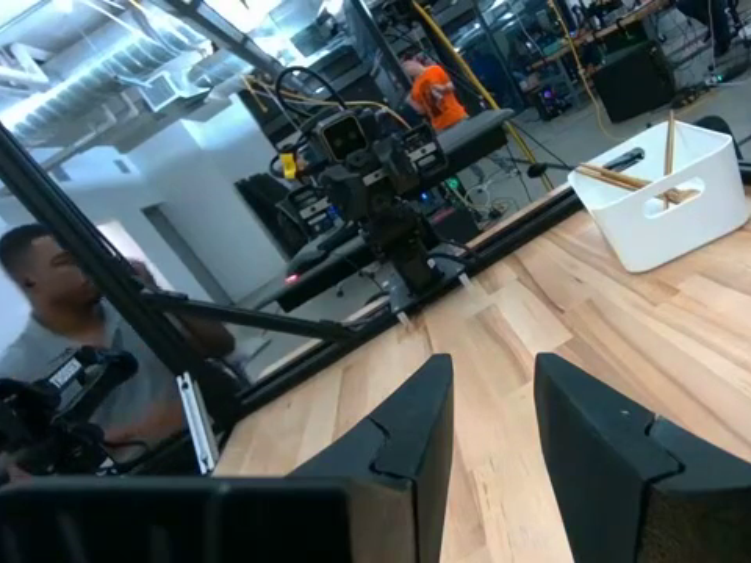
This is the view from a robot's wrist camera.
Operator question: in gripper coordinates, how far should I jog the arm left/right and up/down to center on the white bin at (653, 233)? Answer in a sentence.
The in-plane displacement from the gripper axis to the white bin at (653, 233) amounts to 17.7 centimeters right and 6.7 centimeters down.

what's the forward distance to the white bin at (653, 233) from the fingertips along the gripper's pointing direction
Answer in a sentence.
The white bin at (653, 233) lies ahead of the gripper tips, along the gripper axis, by 36.8 centimeters.

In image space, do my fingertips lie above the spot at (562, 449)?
Yes.

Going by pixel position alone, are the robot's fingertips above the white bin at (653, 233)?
No.

